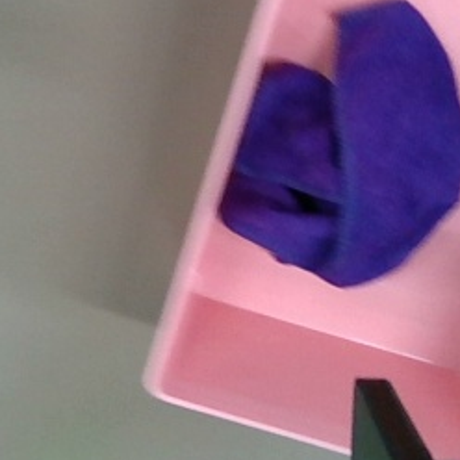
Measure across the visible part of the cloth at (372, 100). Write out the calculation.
Physical size ≈ 17.2 cm
Opposite edges: (315, 273), (405, 2)
Apparent size = √((405 - 315)² + (273 - 2)²) = 286 px
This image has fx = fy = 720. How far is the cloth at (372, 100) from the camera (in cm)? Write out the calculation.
Distance = focal length · physical size / apparent size = 720 · 17.2 / 286 = 43.3 cm
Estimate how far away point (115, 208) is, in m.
0.510
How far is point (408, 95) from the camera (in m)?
0.416
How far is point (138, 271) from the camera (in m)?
0.529
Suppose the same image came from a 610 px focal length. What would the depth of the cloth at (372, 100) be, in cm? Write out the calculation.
Distance = focal length · physical size / apparent size = 610 · 17.2 / 286 = 36.7 cm
